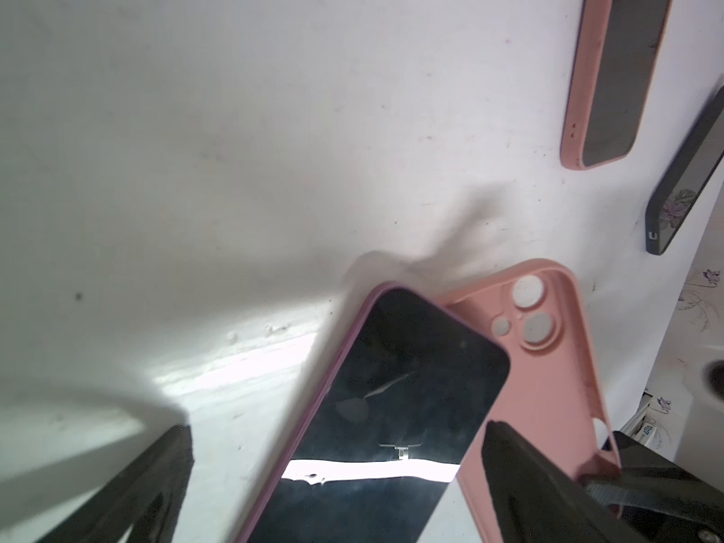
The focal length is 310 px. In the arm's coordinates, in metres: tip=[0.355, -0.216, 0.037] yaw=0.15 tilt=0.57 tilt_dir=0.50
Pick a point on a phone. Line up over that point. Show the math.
Phone: at (391, 400)
Going straight down, the gripper lands at: (303, 388)
Gap right in the image: about 0.032 m
Gap up in the image: about -0.009 m
Image right, in the arm's axes = (cos(yaw), sin(yaw)) = (cos(0.15), sin(0.15)) = (0.989, 0.149)
Image up, in the arm's axes = (-sin(yaw), cos(yaw)) = (-0.149, 0.989)
Move = gap right * image right + gap up * image up = 0.032 * (0.989, 0.149) + (-0.009) * (-0.149, 0.989) = (0.033, -0.004) m
Target = tip + move = (0.355, -0.216) + (0.033, -0.004) = (0.388, -0.220) m
Length of the move = sqrt(0.033^2 + (-0.004)^2) = 0.033 m
Lined up to begin with (within 0.02 m)? 0.033 >= 0.02, so no
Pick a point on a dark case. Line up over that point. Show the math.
Dark case: at (692, 174)
Going straight down, the gripper lands at: (303, 388)
Gap right in the image: about 0.398 m
Gap up in the image: about 0.073 m
Image right, in the arm's axes = (cos(yaw), sin(yaw)) = (cos(0.15), sin(0.15)) = (0.989, 0.149)
Image up, in the arm's axes = (-sin(yaw), cos(yaw)) = (-0.149, 0.989)
Move = gap right * image right + gap up * image up = 0.398 * (0.989, 0.149) + 0.073 * (-0.149, 0.989) = (0.383, 0.131) m
Target = tip + move = (0.355, -0.216) + (0.383, 0.131) = (0.738, -0.085) m
Length of the move = sqrt(0.383^2 + 0.131^2) = 0.405 m
Lined up to begin with (within 0.02 m)? 0.405 >= 0.02, so no
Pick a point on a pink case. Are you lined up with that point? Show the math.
Pink case: at (577, 100)
Going straight down, the gripper lands at: (303, 388)
Gap right in the image: about 0.154 m
Gap up in the image: about 0.108 m
Image right, in the arm's axes = (cos(yaw), sin(yaw)) = (cos(0.15), sin(0.15)) = (0.989, 0.149)
Image up, in the arm's axes = (-sin(yaw), cos(yaw)) = (-0.149, 0.989)
Move = gap right * image right + gap up * image up = 0.154 * (0.989, 0.149) + 0.108 * (-0.149, 0.989) = (0.136, 0.130) m
Target = tip + move = (0.355, -0.216) + (0.136, 0.130) = (0.491, -0.086) m
Length of the move = sqrt(0.136^2 + 0.130^2) = 0.188 m
Lined up (within 0.02 m)? 0.188 >= 0.02, so no
